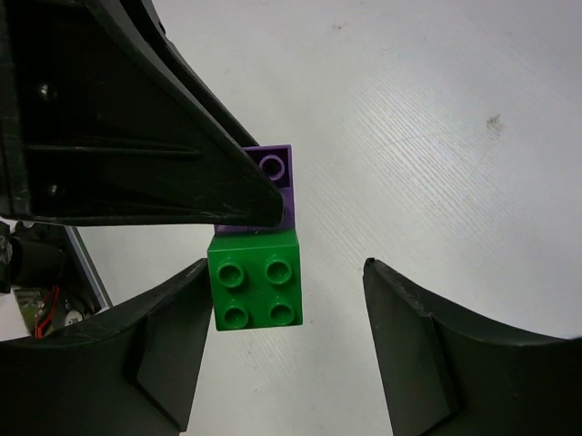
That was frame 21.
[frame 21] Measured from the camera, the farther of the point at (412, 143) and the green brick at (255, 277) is the point at (412, 143).
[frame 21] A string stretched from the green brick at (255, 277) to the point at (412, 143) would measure 26.7 centimeters.
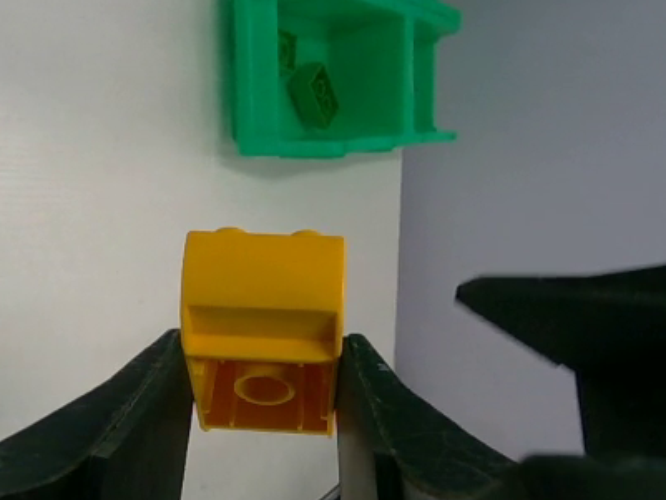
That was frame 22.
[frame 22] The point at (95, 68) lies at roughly 36.0 centimeters from the camera.
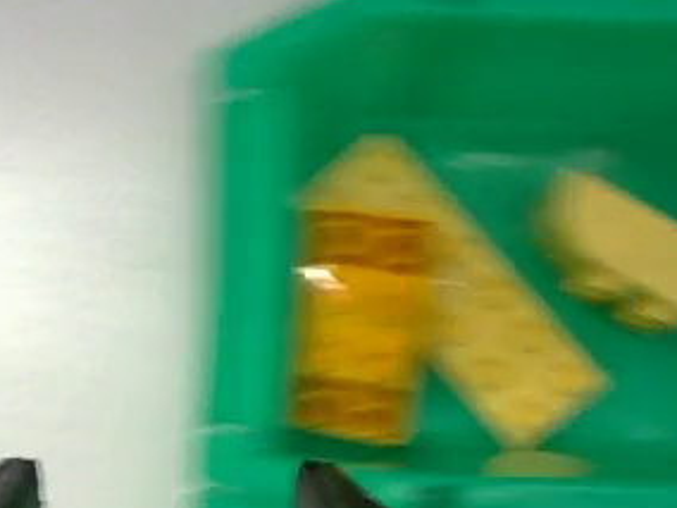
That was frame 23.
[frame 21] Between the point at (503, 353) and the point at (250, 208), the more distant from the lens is the point at (250, 208).
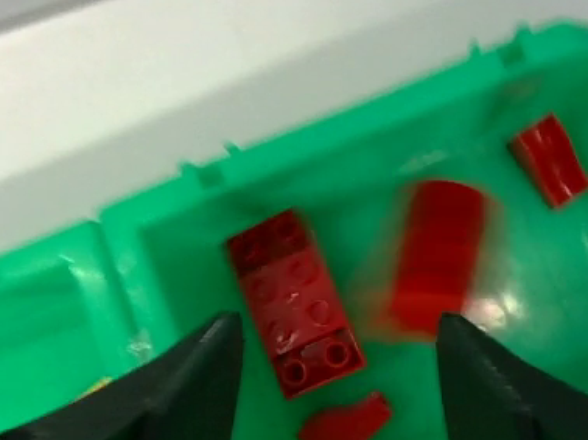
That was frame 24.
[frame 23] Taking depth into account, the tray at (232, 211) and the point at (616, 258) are 9.9 centimeters apart.
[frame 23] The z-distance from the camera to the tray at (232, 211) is 24.2 centimeters.
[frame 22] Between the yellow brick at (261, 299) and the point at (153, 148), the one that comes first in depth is the yellow brick at (261, 299).
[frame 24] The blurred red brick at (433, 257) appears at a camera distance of 21.2 centimeters.
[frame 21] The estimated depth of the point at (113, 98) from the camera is 10.6 centimeters.
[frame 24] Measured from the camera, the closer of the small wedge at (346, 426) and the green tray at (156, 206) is the green tray.
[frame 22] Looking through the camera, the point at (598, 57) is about 72.5 centimeters away.
